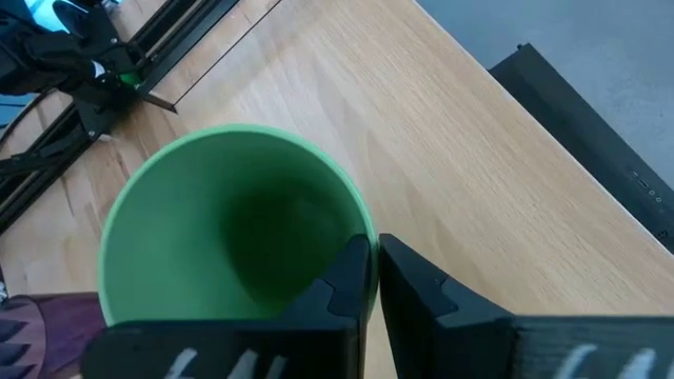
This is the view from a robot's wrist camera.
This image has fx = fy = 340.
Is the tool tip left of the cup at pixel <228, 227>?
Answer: No
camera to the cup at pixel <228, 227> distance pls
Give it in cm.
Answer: 15.2
